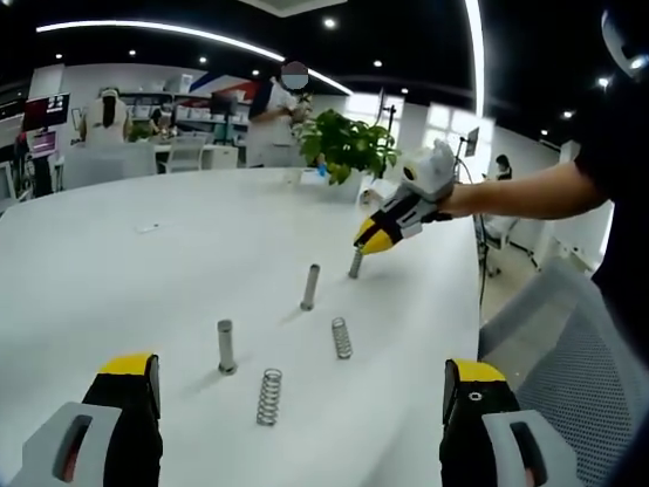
Which is the more distant of the point at <182, 111> and the point at <279, 287>?
=> the point at <182, 111>
The point at <143, 68> to the point at <182, 111>, how far?
=> ~1.38 m
What is the true 3D distance from the point at <186, 69> to the point at <243, 388>?
=> Around 5.76 m, point to point.
Say which is nearer to the lens: the point at <143, 68> or the point at <243, 388>.
=> Pretty sure it's the point at <243, 388>.
How far into the scene is the point at <361, 107>, counting from the camera?
=> The point at <361, 107> sits about 4.89 m away.
Is the distance from the camera to the point at <186, 176> smaller than the distance from the camera to the point at <186, 69>?
=> Yep
